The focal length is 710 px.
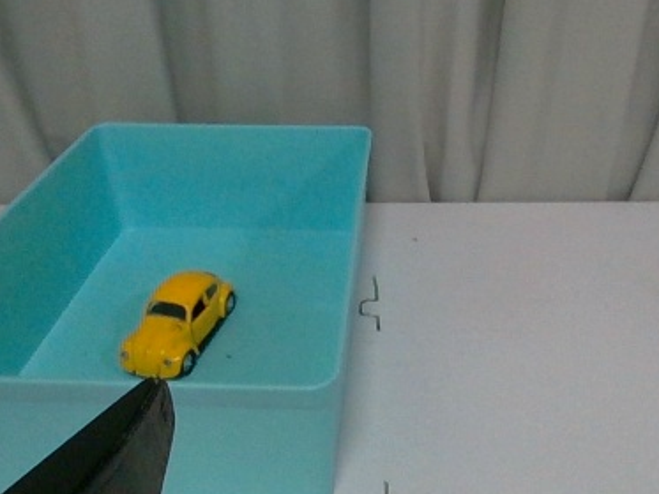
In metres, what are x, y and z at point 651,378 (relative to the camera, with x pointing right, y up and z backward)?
(0.223, -0.091, -0.474)

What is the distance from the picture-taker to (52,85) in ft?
2.038

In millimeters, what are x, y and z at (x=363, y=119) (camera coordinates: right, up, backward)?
(30, 111, -612)

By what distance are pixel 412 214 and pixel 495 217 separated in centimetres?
8.1

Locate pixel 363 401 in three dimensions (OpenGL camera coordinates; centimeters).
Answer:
(2.2, -10.1, -46.4)

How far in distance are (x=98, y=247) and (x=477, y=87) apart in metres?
0.350

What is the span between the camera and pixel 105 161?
61.9 cm

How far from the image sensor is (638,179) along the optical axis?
0.631 meters

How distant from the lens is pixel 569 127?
59.8 centimetres

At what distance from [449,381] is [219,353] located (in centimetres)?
16.1

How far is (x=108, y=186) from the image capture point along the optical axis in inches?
24.72

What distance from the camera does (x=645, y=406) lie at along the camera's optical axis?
450mm

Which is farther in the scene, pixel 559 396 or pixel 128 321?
pixel 128 321

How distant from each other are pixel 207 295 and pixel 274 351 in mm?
62

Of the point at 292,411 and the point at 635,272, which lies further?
the point at 635,272

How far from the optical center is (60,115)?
0.636 meters

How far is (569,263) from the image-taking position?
24.32 inches

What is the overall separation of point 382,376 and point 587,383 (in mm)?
140

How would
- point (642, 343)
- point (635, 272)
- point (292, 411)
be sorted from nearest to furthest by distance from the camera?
point (292, 411) → point (642, 343) → point (635, 272)

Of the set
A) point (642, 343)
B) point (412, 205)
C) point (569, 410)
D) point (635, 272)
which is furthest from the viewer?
point (412, 205)

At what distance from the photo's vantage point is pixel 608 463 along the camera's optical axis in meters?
0.414

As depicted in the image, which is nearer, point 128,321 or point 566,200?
point 128,321

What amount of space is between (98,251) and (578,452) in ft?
1.357
